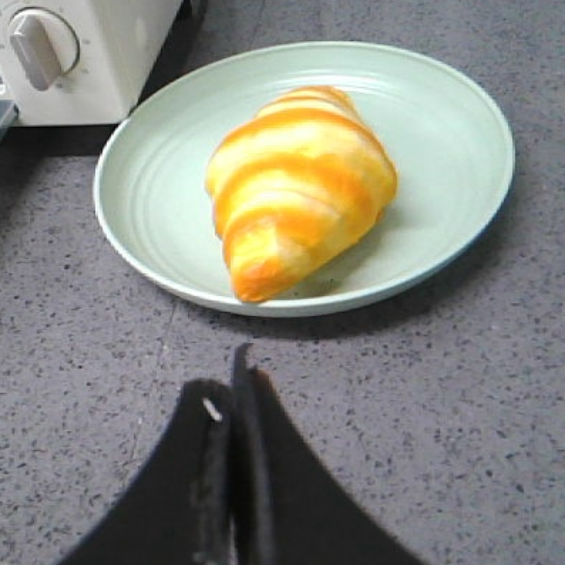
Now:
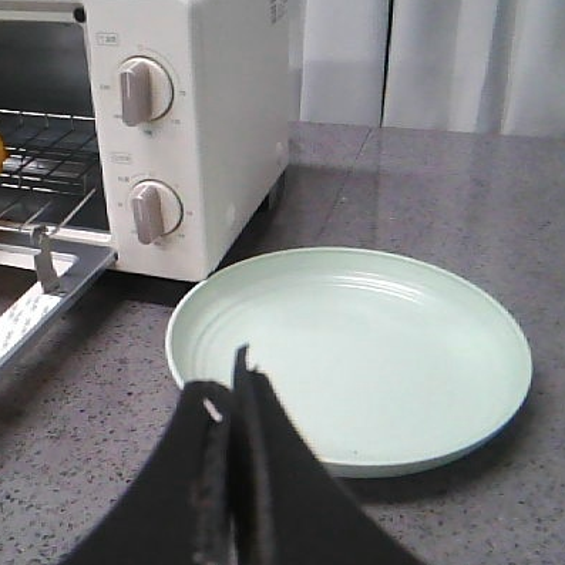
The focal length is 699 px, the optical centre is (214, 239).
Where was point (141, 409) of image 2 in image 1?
[82, 282]
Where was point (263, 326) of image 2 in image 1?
[203, 158]
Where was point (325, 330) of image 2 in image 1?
hidden
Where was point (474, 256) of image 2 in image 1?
[432, 26]
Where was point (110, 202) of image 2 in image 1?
out of view
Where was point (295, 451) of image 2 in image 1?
on the gripper
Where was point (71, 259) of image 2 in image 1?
out of view
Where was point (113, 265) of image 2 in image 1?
[16, 121]
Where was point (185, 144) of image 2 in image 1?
out of view
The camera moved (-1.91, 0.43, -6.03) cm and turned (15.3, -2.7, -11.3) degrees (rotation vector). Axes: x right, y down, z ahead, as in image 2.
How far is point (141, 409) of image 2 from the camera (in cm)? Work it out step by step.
Match in image 1: (82, 282)
Lens distortion: small
Without the rotation = (82, 282) rotated by (-15.3, 2.7, 11.3) degrees = (85, 449)
Disparity in x = 85 − 141 = -56 px
Pixels from centre = 85 − 214 = -129 px
Depth = (focal length × move right − pixels from centre × move ahead) ÷ disparity = (699 × (-1.91) − (-129) × (-6.03)) ÷ (-56) = (-1335.09 − 777.87) ÷ (-56) = -2112.96 ÷ (-56) = 37.7 cm
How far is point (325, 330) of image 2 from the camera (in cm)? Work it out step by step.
Match in image 1: hidden, so can't triangulate
Depth by eye ≈ 43.3 cm
